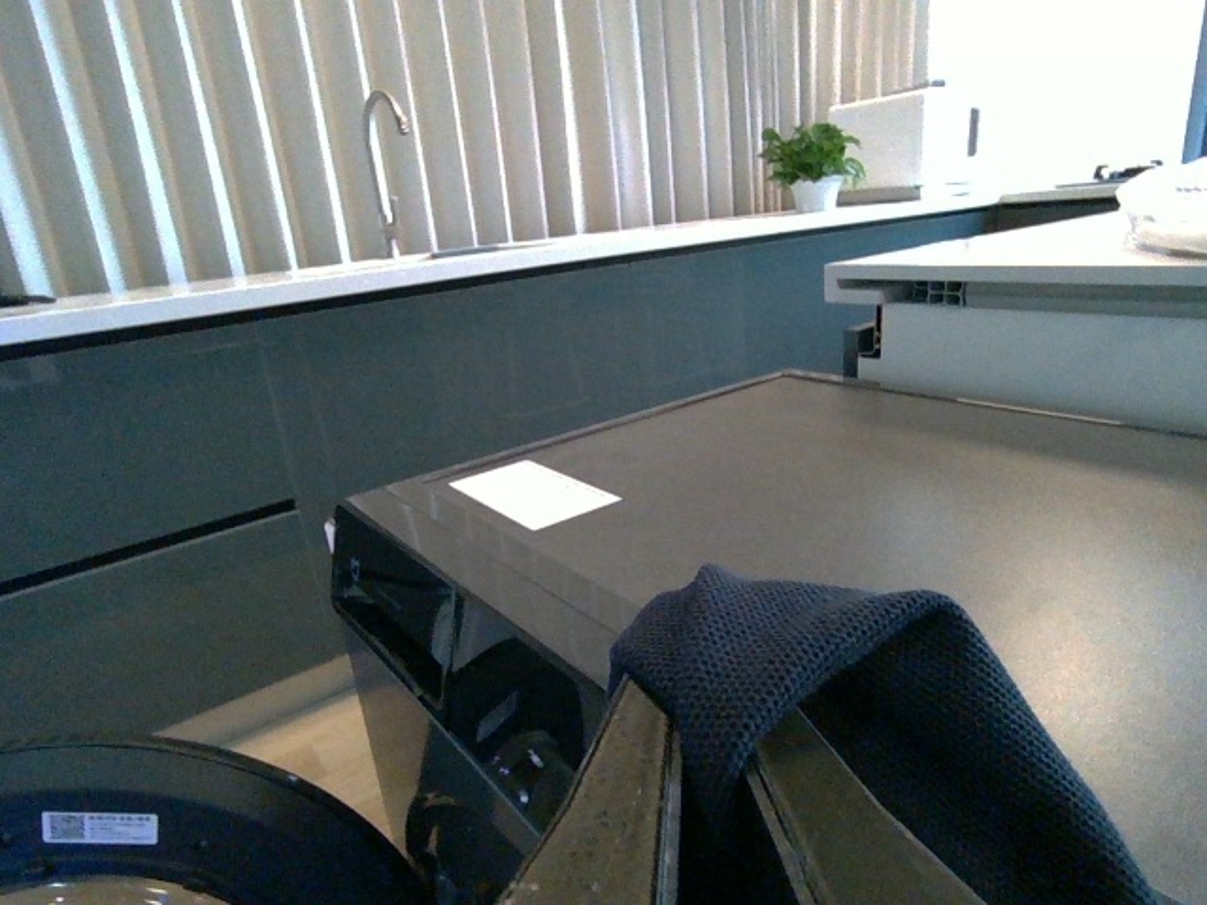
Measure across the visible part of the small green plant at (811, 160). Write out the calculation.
Actual span ≈ 16.0 cm
Opposite edges: (809, 127), (813, 180)
Span in the image = √((813 − 809)² + (180 − 127)²) = 53 px
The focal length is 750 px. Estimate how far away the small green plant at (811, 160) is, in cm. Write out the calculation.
Distance from the camera = focal length × actual span ÷ span in the image = 750 × 16.0 ÷ 53 = 226.4 cm
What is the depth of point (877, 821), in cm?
6.5
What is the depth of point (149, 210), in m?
1.56
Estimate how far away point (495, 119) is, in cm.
206.1
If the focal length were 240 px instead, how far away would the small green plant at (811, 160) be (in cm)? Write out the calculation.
Distance from the camera = focal length × actual span ÷ span in the image = 240 × 16.0 ÷ 53 = 72.5 cm
